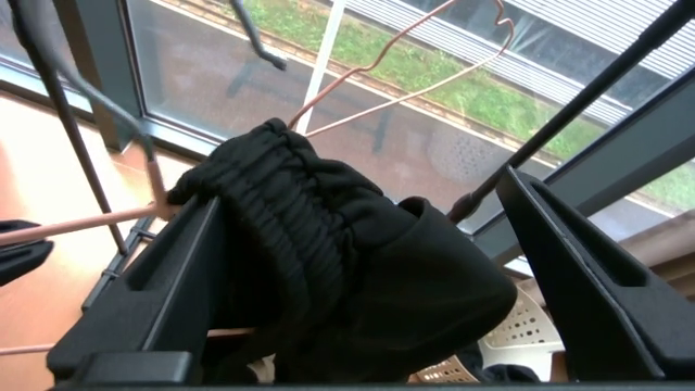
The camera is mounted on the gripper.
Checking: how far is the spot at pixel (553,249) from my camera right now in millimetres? The depth is 112mm.
